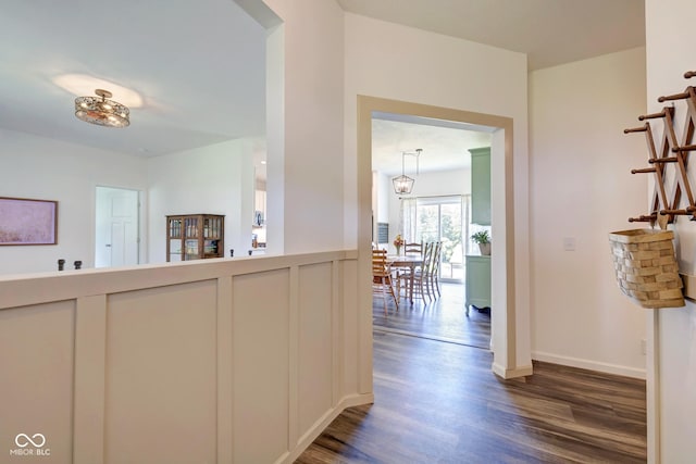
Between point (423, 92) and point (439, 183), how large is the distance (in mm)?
5385

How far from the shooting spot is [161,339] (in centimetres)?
94

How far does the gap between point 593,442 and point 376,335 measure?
209cm

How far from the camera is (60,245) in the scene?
4.60 metres

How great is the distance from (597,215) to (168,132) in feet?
17.1

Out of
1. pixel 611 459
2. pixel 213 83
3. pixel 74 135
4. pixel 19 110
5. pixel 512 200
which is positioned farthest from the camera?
pixel 74 135

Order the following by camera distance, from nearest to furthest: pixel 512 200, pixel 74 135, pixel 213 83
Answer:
pixel 512 200 < pixel 213 83 < pixel 74 135

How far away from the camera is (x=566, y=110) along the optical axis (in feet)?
8.87

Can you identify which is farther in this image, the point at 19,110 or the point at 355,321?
the point at 19,110

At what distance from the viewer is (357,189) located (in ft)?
6.79

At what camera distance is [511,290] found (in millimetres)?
2445

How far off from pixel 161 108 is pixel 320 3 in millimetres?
2603

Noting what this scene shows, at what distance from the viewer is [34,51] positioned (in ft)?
7.77

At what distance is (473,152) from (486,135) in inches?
20.8

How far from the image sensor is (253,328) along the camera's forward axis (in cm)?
128

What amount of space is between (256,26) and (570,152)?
280 cm

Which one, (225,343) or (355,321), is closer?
(225,343)

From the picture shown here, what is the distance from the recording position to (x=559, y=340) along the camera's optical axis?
271cm

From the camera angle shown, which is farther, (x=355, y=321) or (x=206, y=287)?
(x=355, y=321)

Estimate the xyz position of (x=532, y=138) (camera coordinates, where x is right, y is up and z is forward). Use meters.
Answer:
(1.74, 0.88, 2.81)

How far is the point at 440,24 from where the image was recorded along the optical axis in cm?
221

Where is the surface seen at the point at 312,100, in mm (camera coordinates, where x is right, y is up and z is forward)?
(-207, 771, 1745)

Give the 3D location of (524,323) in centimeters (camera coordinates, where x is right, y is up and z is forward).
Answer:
(147, -76, 248)
